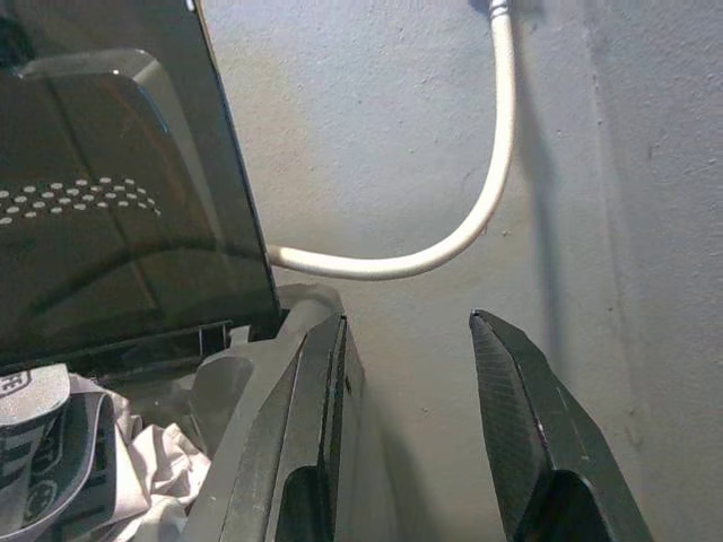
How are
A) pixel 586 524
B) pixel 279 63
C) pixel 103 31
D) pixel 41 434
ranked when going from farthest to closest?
pixel 279 63
pixel 103 31
pixel 41 434
pixel 586 524

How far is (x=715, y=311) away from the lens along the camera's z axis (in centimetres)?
40.9

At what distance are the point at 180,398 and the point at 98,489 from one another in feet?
0.277

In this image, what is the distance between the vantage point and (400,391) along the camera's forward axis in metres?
0.615

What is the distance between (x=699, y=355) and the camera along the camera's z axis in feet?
1.475

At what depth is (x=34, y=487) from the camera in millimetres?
255

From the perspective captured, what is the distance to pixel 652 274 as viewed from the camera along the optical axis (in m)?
0.500

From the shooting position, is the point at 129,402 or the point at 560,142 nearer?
the point at 129,402

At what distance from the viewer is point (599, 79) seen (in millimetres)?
505

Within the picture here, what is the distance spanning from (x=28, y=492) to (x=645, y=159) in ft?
1.870

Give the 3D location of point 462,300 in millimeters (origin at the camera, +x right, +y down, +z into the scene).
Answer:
(128, 44, 579)

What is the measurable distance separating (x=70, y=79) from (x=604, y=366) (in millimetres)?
660

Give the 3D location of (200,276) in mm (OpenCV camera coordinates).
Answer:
(-131, 8, 368)

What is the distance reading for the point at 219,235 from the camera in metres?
0.355

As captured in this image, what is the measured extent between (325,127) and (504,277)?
28.3cm

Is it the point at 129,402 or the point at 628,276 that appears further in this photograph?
the point at 628,276

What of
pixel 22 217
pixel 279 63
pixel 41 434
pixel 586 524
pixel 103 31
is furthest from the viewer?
pixel 279 63

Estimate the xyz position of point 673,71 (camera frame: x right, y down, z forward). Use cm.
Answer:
(27.1, -17.0, 39.2)

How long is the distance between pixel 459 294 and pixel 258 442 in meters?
0.522

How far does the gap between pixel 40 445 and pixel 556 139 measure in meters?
0.537

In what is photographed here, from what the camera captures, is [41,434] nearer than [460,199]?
Yes

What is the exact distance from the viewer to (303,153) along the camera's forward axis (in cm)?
53.2

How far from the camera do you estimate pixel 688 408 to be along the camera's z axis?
19.31 inches
